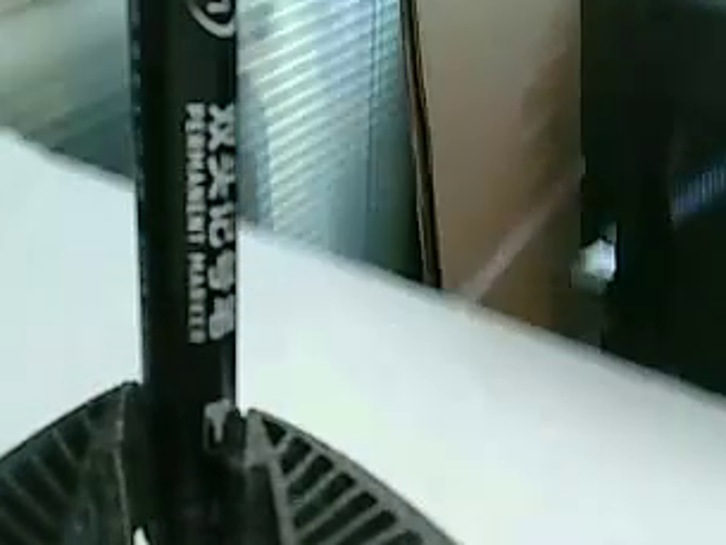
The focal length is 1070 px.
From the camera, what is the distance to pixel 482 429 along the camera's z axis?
1.712ft

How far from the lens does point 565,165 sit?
5.011 feet

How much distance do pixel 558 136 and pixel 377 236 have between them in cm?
29.8

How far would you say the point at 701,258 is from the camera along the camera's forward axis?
68.6cm

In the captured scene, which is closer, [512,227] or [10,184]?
[10,184]

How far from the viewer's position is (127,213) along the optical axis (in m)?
0.685

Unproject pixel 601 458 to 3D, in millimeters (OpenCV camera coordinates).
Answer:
(107, 84, 507)

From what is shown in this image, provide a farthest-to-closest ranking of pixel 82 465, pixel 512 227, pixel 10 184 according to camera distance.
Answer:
pixel 512 227
pixel 10 184
pixel 82 465

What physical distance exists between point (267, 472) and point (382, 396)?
16.58 inches

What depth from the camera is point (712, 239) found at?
0.666m

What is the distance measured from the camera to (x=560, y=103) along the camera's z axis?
146.6 centimetres

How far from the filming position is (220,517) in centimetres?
13.6

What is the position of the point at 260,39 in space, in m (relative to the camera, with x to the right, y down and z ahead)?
(-0.105, -0.240, 1.095)

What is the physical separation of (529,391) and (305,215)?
2.371 ft

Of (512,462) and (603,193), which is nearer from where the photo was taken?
(512,462)

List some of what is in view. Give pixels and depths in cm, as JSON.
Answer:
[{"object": "marker", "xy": [189, 36], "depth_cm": 11.3}]

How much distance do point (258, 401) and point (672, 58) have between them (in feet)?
0.893

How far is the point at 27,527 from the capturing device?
10.5 cm
